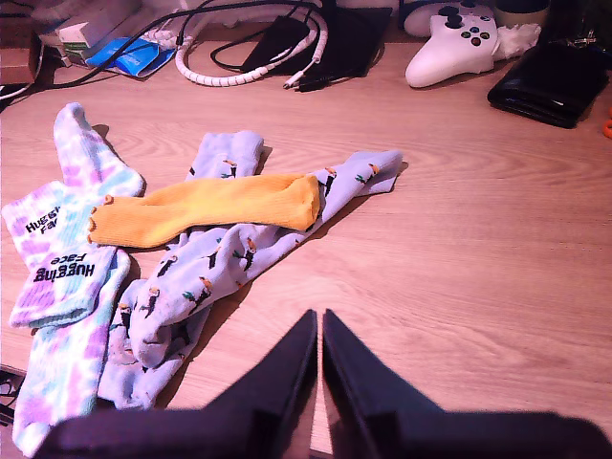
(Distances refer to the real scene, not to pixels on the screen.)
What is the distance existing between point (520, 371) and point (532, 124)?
26.6 cm

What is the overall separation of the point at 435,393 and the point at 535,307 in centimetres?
10.0

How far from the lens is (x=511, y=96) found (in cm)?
45.2

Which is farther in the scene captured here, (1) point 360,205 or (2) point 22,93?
(2) point 22,93

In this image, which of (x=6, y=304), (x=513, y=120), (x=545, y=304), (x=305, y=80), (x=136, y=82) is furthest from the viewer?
(x=136, y=82)

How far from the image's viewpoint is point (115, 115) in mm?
593

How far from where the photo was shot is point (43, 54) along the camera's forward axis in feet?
2.334

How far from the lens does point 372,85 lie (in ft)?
1.762

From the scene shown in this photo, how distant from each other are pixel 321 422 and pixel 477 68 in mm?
420

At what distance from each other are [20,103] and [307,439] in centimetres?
75.4

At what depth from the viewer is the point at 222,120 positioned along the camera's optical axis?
54.4cm

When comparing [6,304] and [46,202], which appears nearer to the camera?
[6,304]

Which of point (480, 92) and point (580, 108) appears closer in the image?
point (580, 108)

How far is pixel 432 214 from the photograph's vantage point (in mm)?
388

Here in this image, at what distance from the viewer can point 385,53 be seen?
22.87 inches

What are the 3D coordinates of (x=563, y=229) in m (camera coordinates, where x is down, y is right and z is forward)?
(-0.002, 0.205, 0.355)

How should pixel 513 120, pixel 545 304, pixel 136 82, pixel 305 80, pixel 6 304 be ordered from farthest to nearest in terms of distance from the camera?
pixel 136 82
pixel 305 80
pixel 513 120
pixel 6 304
pixel 545 304

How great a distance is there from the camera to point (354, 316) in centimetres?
33.6

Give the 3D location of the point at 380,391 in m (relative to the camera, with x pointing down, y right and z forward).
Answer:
(0.031, 0.013, 0.084)

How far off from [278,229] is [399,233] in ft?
0.352

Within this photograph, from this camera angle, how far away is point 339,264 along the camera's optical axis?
370mm

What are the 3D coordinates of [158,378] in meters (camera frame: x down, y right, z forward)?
(0.104, -0.110, 0.310)

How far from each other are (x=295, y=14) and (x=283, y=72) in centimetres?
13.0
